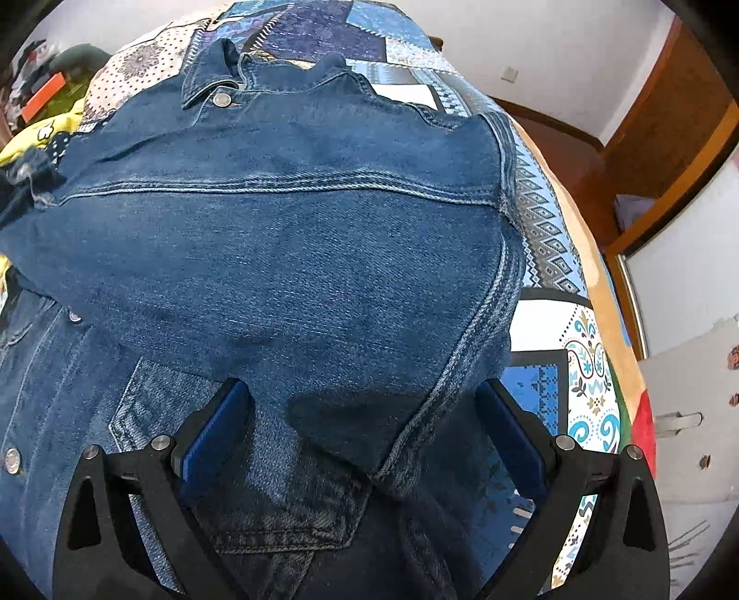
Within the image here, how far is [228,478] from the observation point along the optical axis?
82 millimetres

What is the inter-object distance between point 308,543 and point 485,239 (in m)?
0.143

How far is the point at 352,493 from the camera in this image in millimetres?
88

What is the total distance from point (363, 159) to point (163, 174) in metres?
0.137

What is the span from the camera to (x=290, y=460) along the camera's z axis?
91mm

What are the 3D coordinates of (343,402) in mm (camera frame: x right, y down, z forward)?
(-6, 35, 100)

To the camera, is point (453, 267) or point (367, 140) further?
point (367, 140)

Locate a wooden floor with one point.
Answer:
(568, 137)

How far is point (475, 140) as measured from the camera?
0.143 m

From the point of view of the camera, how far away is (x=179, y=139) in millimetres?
162

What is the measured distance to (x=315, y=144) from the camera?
0.531 ft

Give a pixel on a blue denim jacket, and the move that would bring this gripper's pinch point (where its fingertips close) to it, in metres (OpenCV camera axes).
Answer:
[286,239], offset (-0.034, -0.066, -0.008)

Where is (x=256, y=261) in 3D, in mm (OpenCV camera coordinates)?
(-46, -20, 118)

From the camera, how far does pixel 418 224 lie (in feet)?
0.397

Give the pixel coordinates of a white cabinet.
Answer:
(693, 416)

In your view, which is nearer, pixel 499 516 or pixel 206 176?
pixel 499 516

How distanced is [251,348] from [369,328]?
0.156ft

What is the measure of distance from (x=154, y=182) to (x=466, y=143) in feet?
0.674

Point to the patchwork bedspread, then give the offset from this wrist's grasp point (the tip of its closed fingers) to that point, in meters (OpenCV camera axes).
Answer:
[549, 259], offset (0.111, -0.064, 0.012)

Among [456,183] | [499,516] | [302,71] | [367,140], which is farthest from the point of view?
[302,71]

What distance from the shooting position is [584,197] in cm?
95.3
